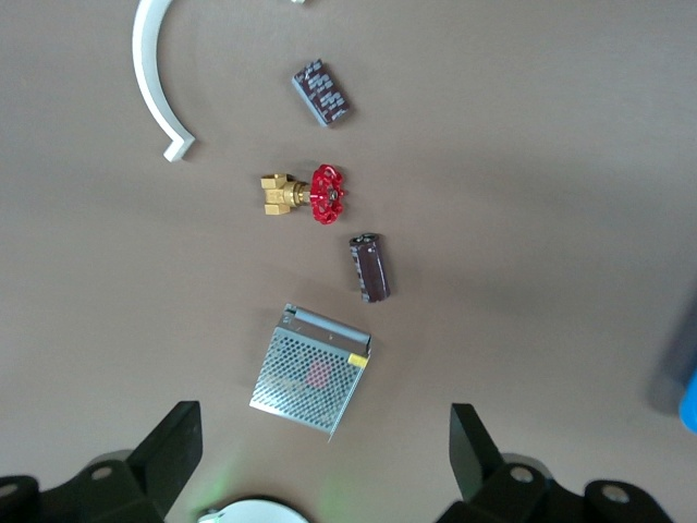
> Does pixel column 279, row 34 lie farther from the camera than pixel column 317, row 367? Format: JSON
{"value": false}
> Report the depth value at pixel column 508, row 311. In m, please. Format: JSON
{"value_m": 0.431}
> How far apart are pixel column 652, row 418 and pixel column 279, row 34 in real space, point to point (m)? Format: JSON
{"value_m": 0.549}
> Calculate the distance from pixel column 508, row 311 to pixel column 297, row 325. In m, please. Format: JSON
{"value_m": 0.216}
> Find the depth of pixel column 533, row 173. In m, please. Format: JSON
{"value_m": 0.376}
